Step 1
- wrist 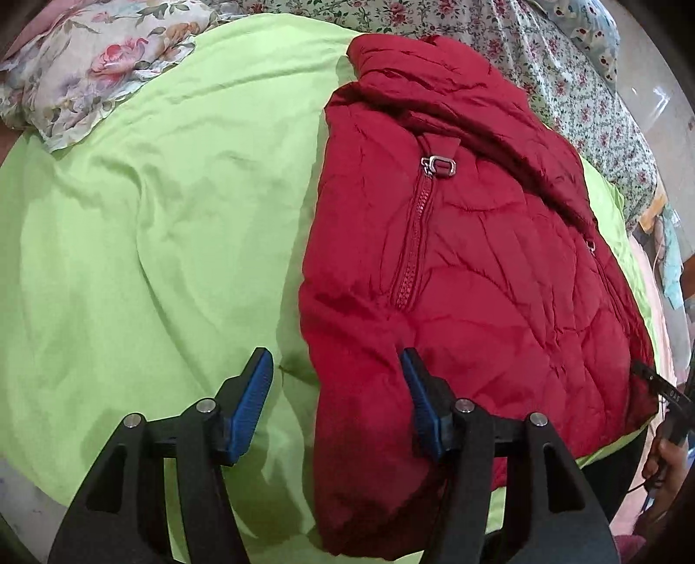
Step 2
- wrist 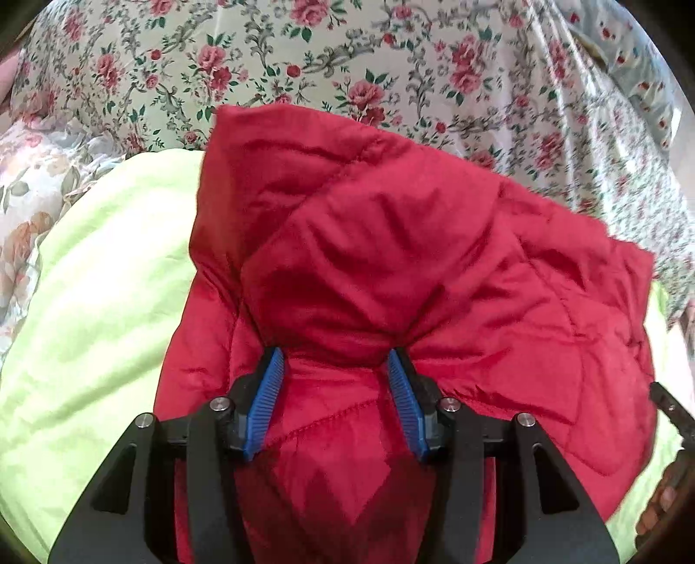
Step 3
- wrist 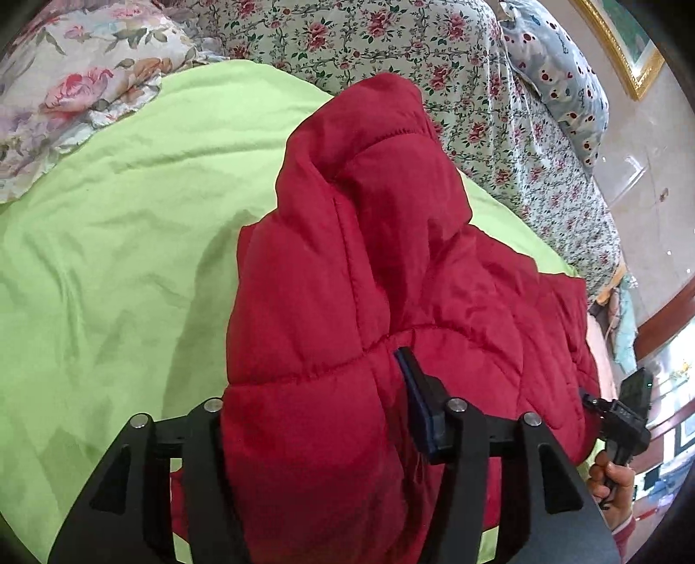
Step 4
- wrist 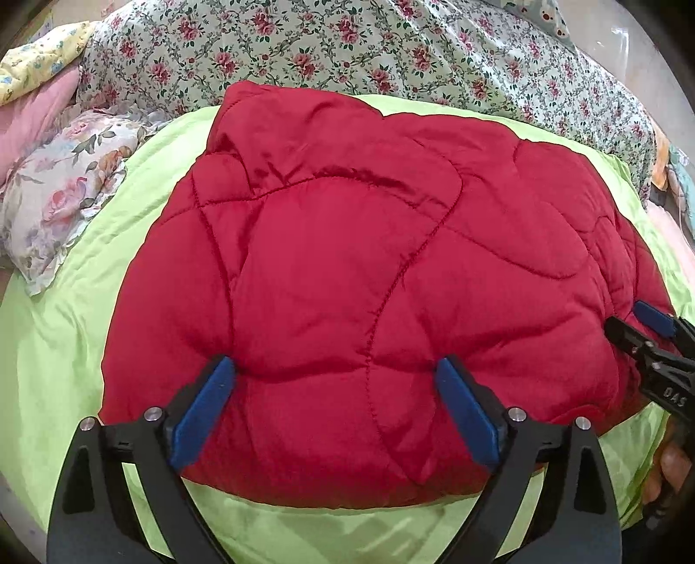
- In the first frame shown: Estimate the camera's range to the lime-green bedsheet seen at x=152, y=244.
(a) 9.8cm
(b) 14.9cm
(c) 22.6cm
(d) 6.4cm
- b
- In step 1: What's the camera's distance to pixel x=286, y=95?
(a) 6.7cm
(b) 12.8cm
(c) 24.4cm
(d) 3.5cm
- c
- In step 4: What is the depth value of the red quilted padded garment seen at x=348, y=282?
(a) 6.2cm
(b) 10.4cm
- b
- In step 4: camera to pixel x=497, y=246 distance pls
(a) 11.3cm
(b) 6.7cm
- a
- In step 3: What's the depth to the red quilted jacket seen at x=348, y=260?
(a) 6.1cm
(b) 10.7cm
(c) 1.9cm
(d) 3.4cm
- b
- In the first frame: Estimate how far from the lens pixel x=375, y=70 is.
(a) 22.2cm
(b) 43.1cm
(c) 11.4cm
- a
